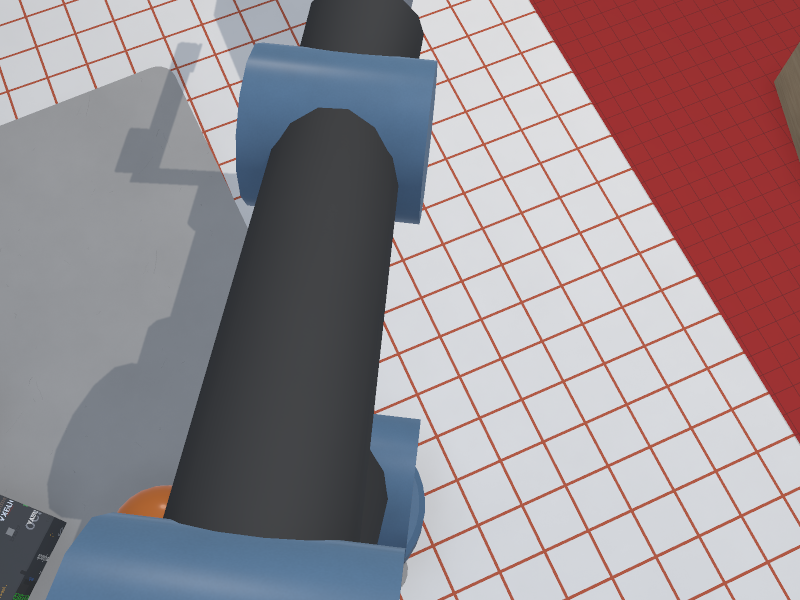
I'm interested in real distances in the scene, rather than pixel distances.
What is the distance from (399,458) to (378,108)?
0.192 meters

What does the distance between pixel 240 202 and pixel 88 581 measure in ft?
1.720

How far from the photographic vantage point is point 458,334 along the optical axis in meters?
0.699

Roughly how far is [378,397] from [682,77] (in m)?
1.443

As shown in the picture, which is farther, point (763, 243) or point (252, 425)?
point (763, 243)

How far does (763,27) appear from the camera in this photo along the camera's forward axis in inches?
76.20

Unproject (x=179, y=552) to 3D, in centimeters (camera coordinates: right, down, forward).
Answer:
(-6.0, 6.8, 25.0)

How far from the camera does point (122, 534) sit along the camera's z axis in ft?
0.839

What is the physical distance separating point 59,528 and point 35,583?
0.039 metres

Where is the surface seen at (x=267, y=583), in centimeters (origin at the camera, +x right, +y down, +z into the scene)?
(-3.5, 7.4, 24.2)

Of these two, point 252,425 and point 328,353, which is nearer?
point 252,425

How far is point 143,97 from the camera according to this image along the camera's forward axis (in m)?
0.774

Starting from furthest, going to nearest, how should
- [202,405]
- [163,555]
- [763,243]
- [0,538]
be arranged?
[763,243]
[0,538]
[202,405]
[163,555]

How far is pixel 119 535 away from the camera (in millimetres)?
255

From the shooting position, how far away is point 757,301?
67.12 inches

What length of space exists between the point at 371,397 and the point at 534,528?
0.350 m

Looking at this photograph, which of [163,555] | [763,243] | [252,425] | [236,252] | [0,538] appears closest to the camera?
[163,555]

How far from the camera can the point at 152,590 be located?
0.239m

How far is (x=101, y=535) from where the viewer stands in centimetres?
25.4

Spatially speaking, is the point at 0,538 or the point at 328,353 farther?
the point at 0,538

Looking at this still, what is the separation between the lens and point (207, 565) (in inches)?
9.68

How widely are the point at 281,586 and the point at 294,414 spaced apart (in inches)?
2.63

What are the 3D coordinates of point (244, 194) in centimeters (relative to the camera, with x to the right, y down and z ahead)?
(-7.7, -5.2, 45.7)
